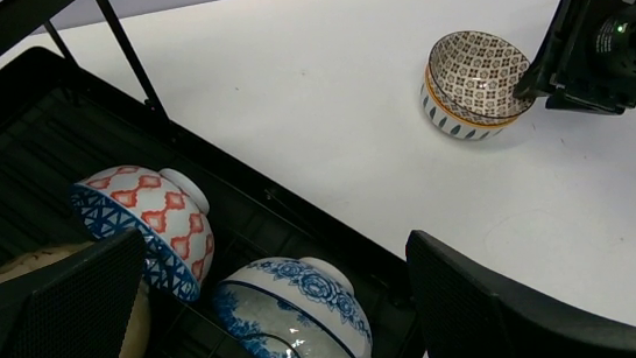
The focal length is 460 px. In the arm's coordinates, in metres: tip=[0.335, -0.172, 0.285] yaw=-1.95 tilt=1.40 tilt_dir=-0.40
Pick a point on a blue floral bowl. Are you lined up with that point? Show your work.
Blue floral bowl: pixel (315, 352)
Spot straight below the gripper: (256, 352)
Error right in the picture ≈ 0.043 m
Error up in the picture ≈ -0.001 m
Picture right, in the arm's axes = (cos(yaw), sin(yaw)) = (cos(-1.95), sin(-1.95)) = (-0.370, -0.929)
Picture up, in the arm's axes = (-sin(yaw), cos(yaw)) = (0.929, -0.370)
Move = error right * picture right + error up * picture up = 0.043 * (-0.370, -0.929) + (-0.001) * (0.929, -0.370) = (-0.017, -0.040) m
Target = tip + move = (0.335, -0.172) + (-0.017, -0.040) = (0.318, -0.212) m
Length of the move = sqrt((-0.017)^2 + (-0.040)^2) = 0.043 m
Lined up (within 0.02 m)? 0.043 >= 0.02, so no
